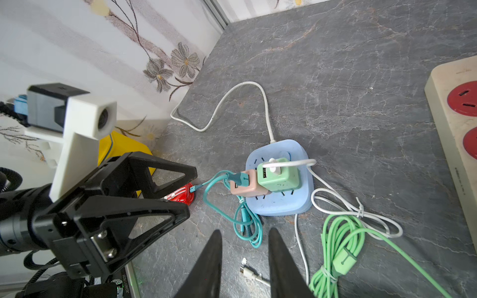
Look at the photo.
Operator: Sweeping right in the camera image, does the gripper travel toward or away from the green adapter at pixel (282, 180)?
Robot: toward
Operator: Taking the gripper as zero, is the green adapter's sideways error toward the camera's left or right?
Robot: right
